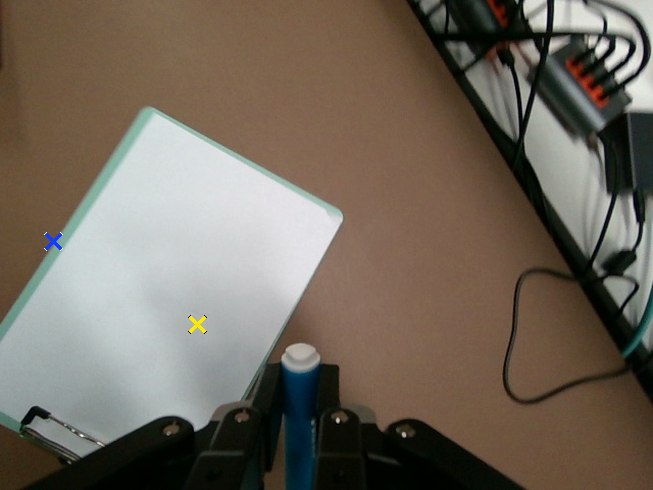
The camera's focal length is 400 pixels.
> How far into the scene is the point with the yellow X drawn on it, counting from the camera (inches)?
approximately 14.2 inches
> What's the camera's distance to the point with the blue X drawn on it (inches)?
approximately 14.2 inches
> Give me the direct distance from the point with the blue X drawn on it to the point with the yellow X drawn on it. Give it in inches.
approximately 6.0 inches
